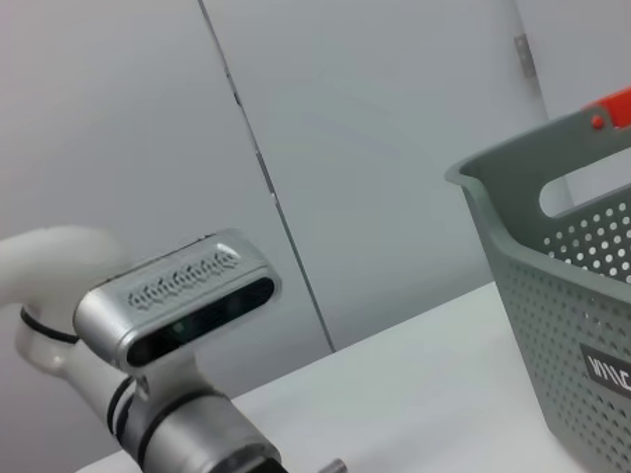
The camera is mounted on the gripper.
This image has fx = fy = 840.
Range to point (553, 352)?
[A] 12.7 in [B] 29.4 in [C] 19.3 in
[C]
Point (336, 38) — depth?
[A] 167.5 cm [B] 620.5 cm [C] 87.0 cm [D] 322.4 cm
[C]
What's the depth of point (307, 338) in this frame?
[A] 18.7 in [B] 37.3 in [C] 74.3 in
[B]
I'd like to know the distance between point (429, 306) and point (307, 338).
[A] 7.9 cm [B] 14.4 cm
[B]
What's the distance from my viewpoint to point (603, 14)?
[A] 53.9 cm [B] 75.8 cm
[B]
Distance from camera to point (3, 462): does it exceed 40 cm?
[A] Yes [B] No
[A]
